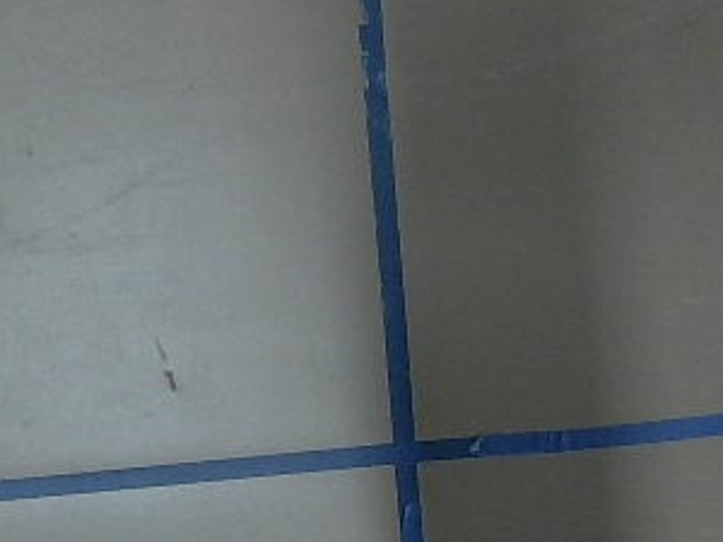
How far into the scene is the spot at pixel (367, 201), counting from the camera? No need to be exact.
The spot at pixel (367, 201) sits about 49 centimeters away.
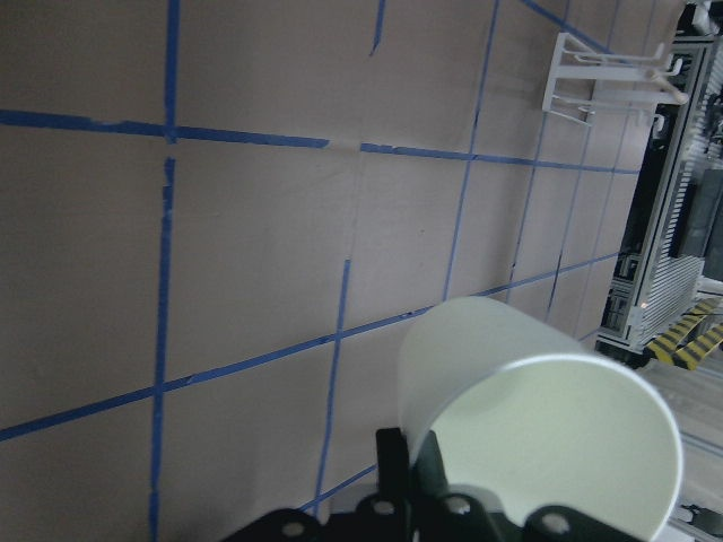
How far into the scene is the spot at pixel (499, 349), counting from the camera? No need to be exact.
The spot at pixel (499, 349) sits about 14 centimeters away.
